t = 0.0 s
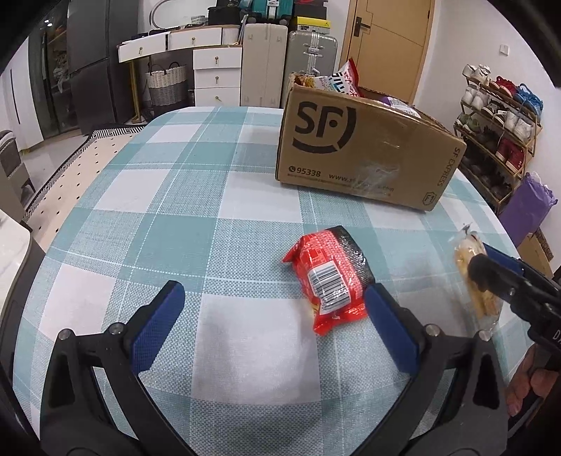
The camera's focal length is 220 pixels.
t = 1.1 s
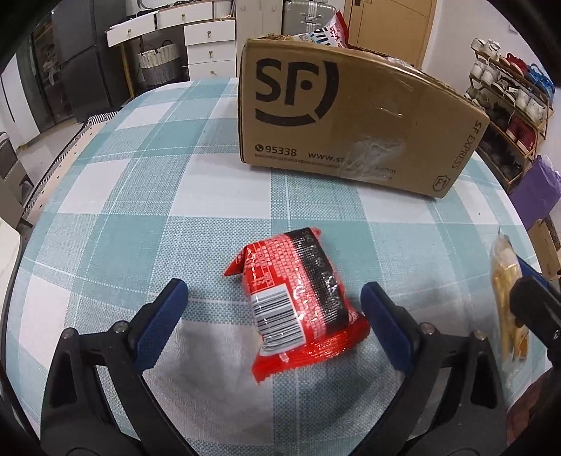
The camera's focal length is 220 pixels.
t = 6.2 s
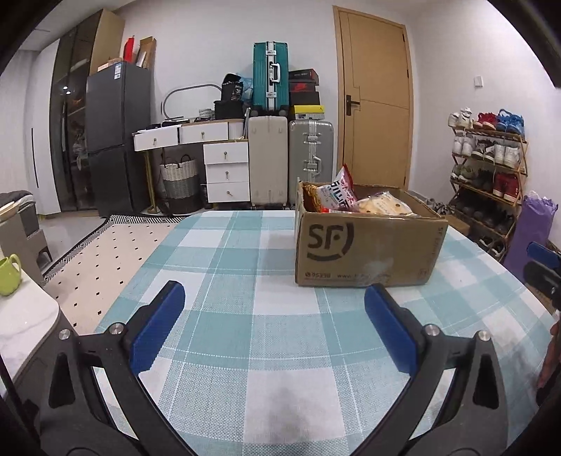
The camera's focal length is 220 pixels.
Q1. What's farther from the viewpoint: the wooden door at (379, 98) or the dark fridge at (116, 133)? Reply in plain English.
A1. Between the wooden door at (379, 98) and the dark fridge at (116, 133), the one lying at greater depth is the wooden door.

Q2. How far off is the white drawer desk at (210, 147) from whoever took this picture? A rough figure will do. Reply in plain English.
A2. Looking through the camera, the white drawer desk at (210, 147) is about 1521 mm away.

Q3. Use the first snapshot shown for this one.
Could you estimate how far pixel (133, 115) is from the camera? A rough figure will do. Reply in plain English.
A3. In camera coordinates, pixel (133, 115) has a depth of 1450 mm.

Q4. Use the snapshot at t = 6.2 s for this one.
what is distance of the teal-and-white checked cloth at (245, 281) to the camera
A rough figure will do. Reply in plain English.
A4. The camera depth at the teal-and-white checked cloth at (245, 281) is 272 mm.

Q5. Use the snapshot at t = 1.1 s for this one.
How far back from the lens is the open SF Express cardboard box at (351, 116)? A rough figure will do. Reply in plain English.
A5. The distance from the camera to the open SF Express cardboard box at (351, 116) is 117 mm.

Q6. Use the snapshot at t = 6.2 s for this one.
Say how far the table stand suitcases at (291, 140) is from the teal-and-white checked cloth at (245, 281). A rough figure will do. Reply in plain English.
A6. The vector from the table stand suitcases at (291, 140) to the teal-and-white checked cloth at (245, 281) has a length of 1455 mm.

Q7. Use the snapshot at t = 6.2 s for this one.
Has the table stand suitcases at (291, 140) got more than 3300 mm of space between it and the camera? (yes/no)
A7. no

